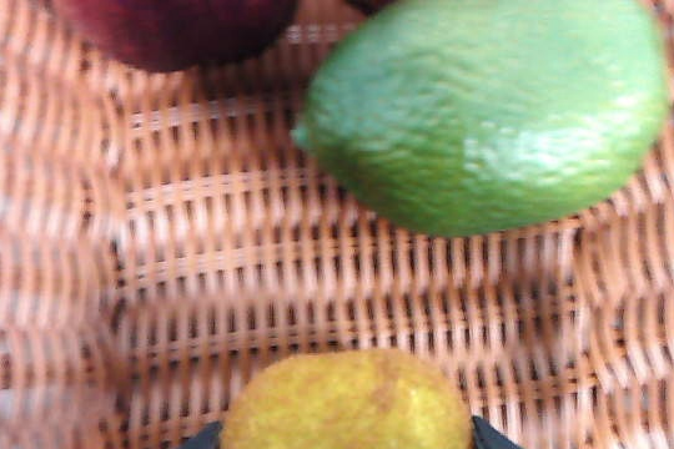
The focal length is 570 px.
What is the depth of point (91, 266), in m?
0.148
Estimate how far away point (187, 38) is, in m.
0.132
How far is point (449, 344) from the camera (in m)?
0.160
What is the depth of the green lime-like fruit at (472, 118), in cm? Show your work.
Real size ≈ 8.1 cm
Endpoints: (300, 118), (667, 118)
Apparent size = 667 - 300 = 367 px
Depth = focal length * real size / apparent size = 570 * 8.1 / 367 = 12.6 cm
